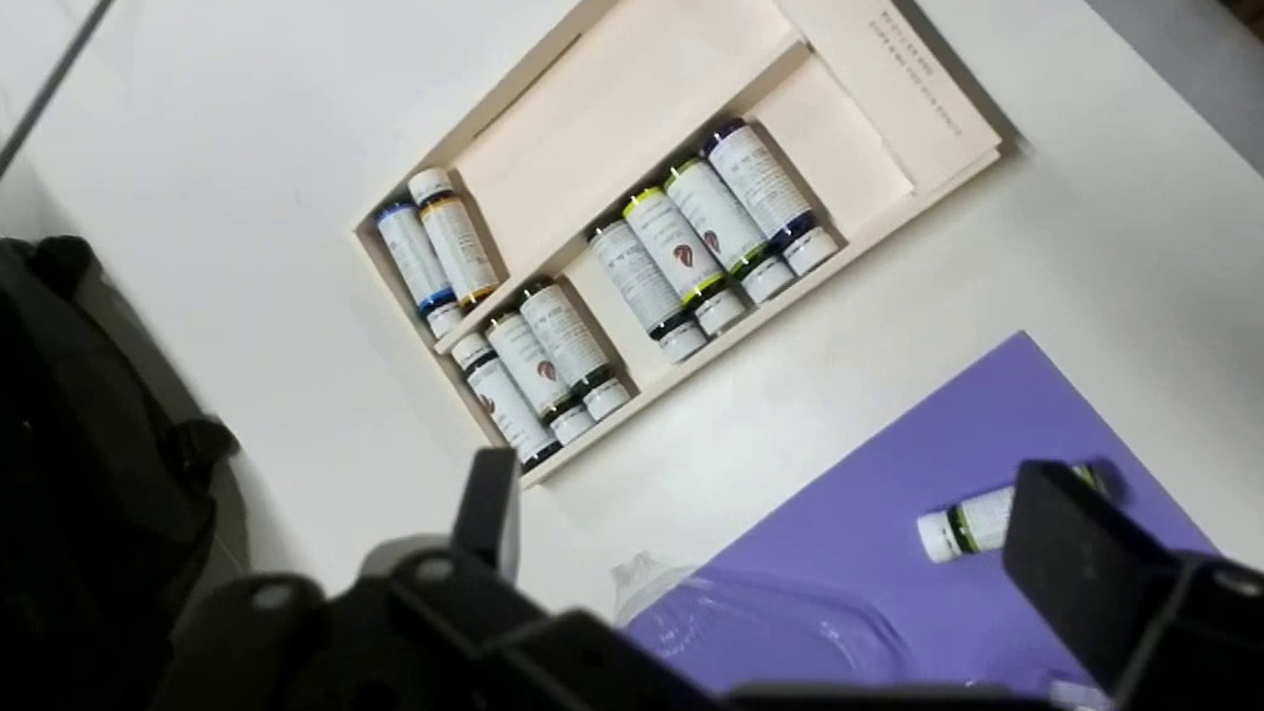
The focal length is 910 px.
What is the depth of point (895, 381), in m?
0.439
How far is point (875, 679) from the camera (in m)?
0.453
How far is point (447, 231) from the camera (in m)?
0.497
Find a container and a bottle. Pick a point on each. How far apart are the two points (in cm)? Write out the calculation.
Container: at (557, 324), depth ≈ 47.9 cm
Bottle: at (734, 150), depth ≈ 43.0 cm
Offset in the image plane ≈ 11.6 cm
Depth offset = 47.9 − 43.0 = 4.9 cm
Distance = √(offset in the image plane² + depth offset²) = √(11.6² + 4.9²) = 12.6 cm
